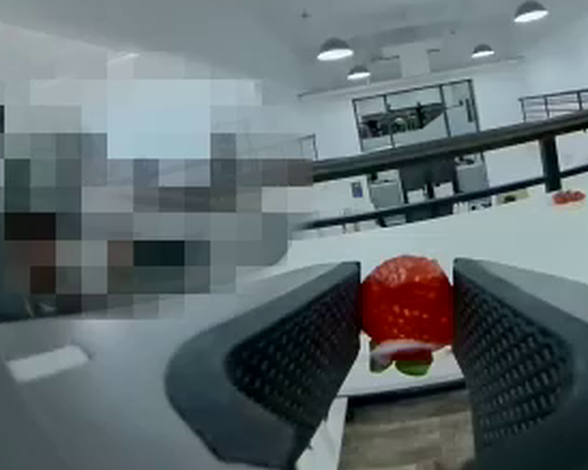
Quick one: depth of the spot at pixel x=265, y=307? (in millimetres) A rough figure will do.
85 mm.
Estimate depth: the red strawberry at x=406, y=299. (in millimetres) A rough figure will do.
101 mm.
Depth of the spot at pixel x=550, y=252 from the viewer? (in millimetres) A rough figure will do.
579 mm.
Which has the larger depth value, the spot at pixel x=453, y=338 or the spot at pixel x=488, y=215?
The spot at pixel x=488, y=215.
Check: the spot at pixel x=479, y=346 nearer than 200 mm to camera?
Yep.
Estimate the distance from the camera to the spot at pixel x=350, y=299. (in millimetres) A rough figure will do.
108 mm.
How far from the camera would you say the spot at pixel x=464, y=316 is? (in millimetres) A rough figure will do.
93 mm.
